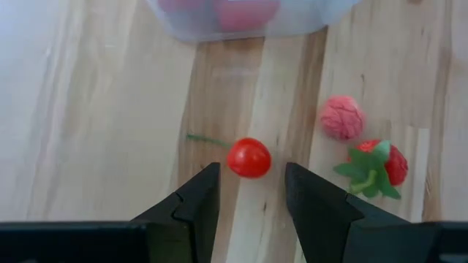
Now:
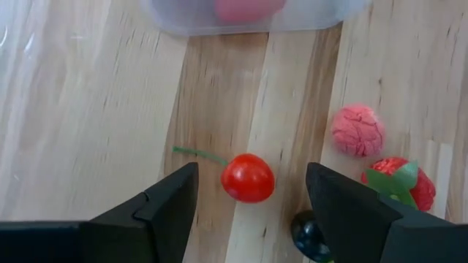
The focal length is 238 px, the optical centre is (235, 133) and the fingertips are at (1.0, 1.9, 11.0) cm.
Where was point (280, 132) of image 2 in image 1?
[276, 121]
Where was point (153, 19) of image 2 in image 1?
[168, 29]
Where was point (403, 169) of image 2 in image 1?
[378, 146]
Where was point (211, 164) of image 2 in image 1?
[218, 148]
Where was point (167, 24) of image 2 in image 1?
[180, 33]
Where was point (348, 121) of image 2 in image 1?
[333, 109]
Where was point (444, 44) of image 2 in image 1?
[419, 43]
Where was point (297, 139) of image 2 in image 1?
[291, 126]
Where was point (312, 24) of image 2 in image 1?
[301, 29]
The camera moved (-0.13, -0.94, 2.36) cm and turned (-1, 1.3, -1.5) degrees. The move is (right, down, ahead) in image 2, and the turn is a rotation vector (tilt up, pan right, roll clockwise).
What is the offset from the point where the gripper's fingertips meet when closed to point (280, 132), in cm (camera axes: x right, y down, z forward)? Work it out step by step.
Same point in image 1: (276, 121)
Lens distortion: small
Corrected for the turn = (276, 121) rotated by (1, -1.3, 1.5) degrees = (271, 118)
Parallax in y = 118 - 132 = -14 px
Pixels from centre = 118 - 133 = -15 px
Depth = (focal length * move down - pixels from centre * move ahead) / parallax = (238 * (-0.94) - (-15) * 2.36) / (-14) = (-223.72 - (-35.4)) / (-14) = -188.32 / (-14) = 13.5 cm
Right of the camera = (x - centre x) * depth / focal length = (280 - 235) * 13.5 / 238 = 2.6 cm
Down from the camera = (y - centre y) * depth / focal length = (132 - 133) * 13.5 / 238 = -0.1 cm
From the fingertips = (right, down, depth) - fingertips = (2.6, -0.1, 13.5) - (1.0, 1.9, 11.0) = (1.6, -2.0, 2.5) cm
Would the fingertips close on that exact spot? no
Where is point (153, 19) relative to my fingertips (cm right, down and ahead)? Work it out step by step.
Same point in image 1: (168, 29)
Lens distortion: small, but the parallax is too slight for a reliable depth
Depth ≈ 12.6 cm
Right of the camera = (x - centre x) * depth / focal length = (153 - 235) * 12.6 / 238 = -4.3 cm
Down from the camera = (y - centre y) * depth / focal length = (19 - 133) * 12.6 / 238 = -6.0 cm
From the fingertips = (right, down, depth) - fingertips = (-4.3, -6.0, 12.6) - (1.0, 1.9, 11.0) = (-5.3, -7.9, 1.6) cm
Would the fingertips close on that exact spot? no
